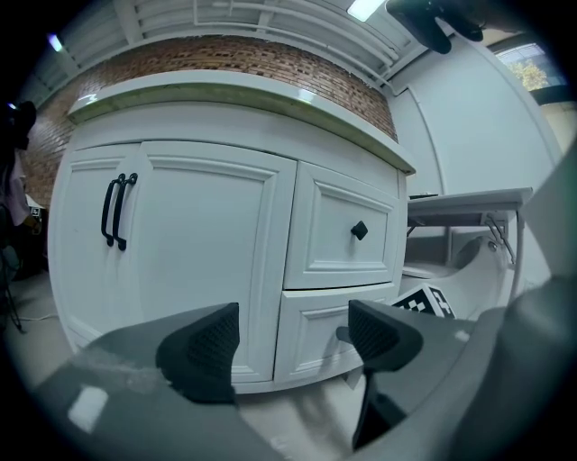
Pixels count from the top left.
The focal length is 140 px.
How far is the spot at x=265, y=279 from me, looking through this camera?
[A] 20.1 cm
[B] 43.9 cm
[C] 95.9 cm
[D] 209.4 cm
[A] 20.1 cm
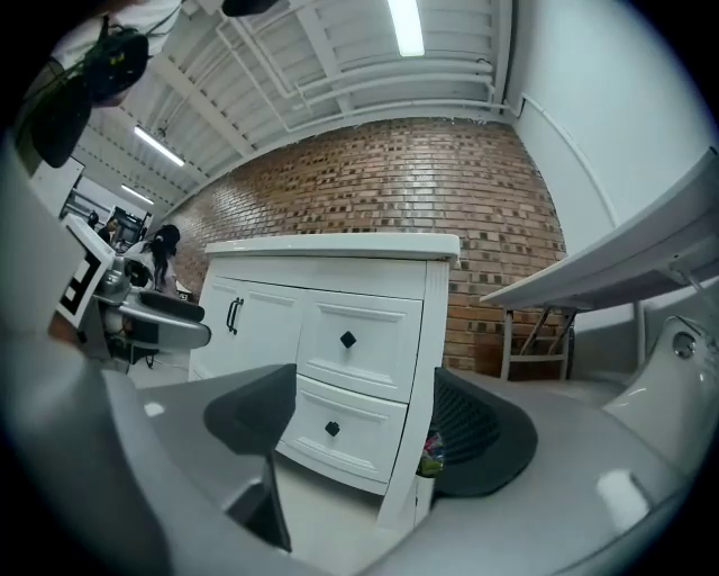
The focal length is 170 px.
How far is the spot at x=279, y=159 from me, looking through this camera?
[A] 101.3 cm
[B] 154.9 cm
[B] 154.9 cm
